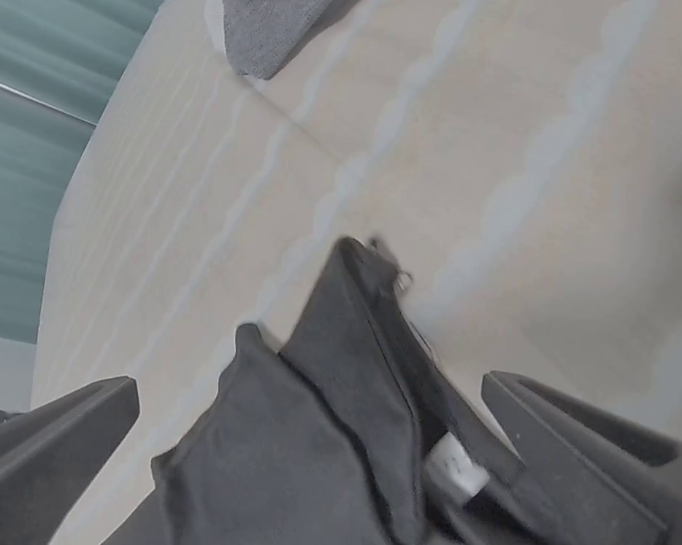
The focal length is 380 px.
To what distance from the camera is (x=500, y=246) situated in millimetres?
133

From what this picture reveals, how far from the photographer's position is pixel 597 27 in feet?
0.366

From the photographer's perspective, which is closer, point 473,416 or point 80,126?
point 473,416

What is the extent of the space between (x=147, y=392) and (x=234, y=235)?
0.538ft

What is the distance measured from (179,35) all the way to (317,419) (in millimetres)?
653

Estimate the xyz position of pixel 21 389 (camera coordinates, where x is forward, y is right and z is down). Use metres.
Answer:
(1.776, -1.835, 0.783)

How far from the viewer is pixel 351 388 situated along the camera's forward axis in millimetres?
150

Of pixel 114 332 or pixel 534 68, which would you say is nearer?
pixel 534 68

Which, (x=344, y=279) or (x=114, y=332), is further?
(x=114, y=332)

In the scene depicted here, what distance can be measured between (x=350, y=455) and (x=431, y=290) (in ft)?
0.229

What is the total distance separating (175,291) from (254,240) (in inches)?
4.32

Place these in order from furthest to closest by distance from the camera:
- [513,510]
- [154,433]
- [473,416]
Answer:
[154,433]
[473,416]
[513,510]

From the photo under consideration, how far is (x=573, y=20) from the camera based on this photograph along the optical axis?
11.8 cm

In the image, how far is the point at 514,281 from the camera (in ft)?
0.418

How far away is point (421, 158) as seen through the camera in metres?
0.161

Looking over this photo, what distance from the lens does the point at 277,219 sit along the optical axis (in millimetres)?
222

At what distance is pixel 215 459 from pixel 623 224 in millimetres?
221

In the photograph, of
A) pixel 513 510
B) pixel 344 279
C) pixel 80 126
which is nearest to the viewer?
pixel 513 510

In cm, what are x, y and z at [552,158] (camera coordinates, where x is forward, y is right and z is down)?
(12.3, 7.6, -3.8)

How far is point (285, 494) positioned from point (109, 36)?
157.4 centimetres

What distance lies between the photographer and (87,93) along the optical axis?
46.69 inches

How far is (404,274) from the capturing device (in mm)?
158

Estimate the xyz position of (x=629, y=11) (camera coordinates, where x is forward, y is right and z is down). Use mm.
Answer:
(102, 113, -91)
